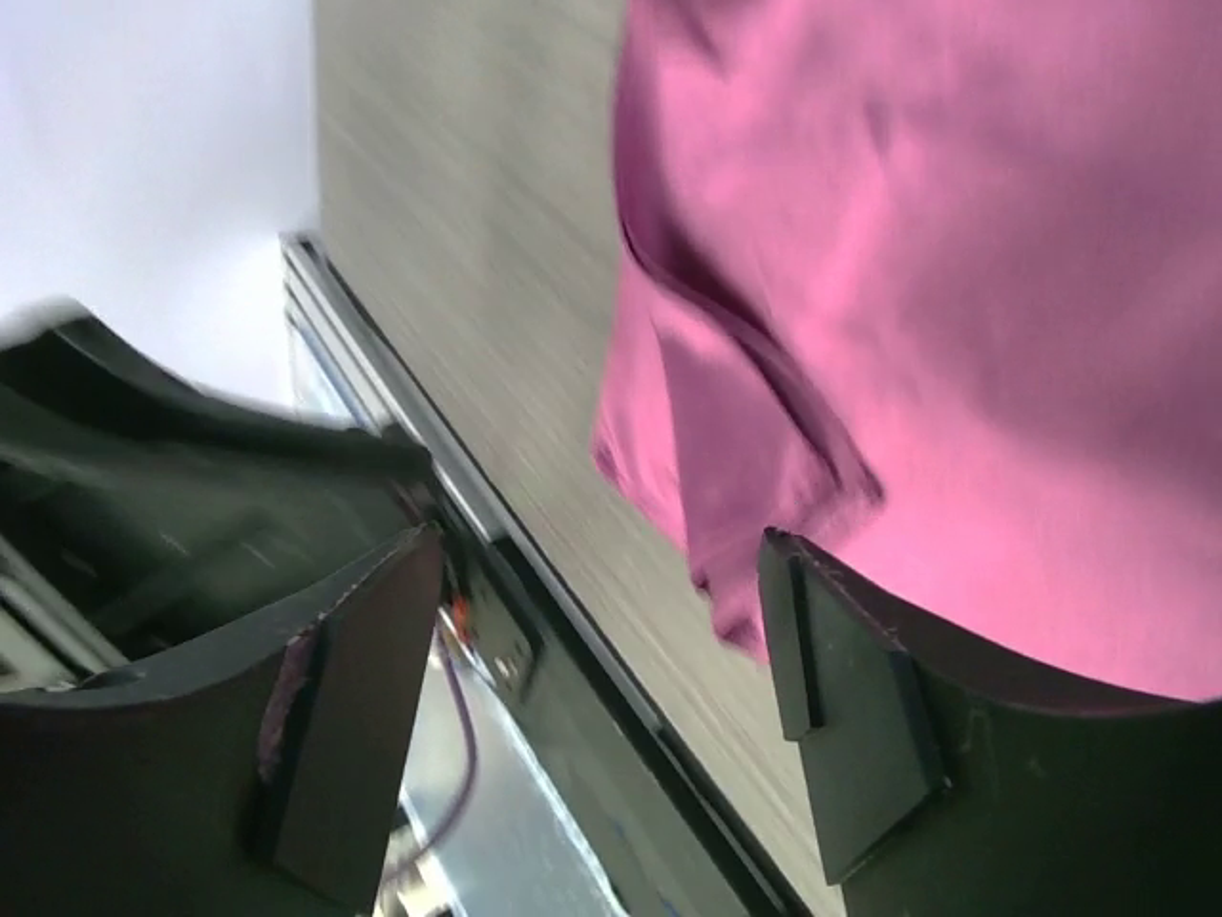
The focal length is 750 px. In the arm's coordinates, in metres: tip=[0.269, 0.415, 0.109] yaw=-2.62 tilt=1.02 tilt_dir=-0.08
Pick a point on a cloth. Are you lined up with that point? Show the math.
Cloth: pixel (919, 339)
Spot straight below the gripper: (880, 451)
Offset right in the image: about 0.007 m
Offset up in the image: about 0.032 m
Image right, in the arm's axes = (cos(yaw), sin(yaw)) = (cos(-2.62), sin(-2.62)) = (-0.867, -0.498)
Image up, in the arm's axes = (-sin(yaw), cos(yaw)) = (0.498, -0.867)
Move = offset right * image right + offset up * image up = 0.007 * (-0.867, -0.498) + 0.032 * (0.498, -0.867) = (0.010, -0.031) m
New position = tip + move = (0.269, 0.415) + (0.010, -0.031) = (0.279, 0.384) m
Length of the move = sqrt(0.010^2 + (-0.031)^2) = 0.033 m
Lined up (within 0.02 m)? 0.033 >= 0.02, so no
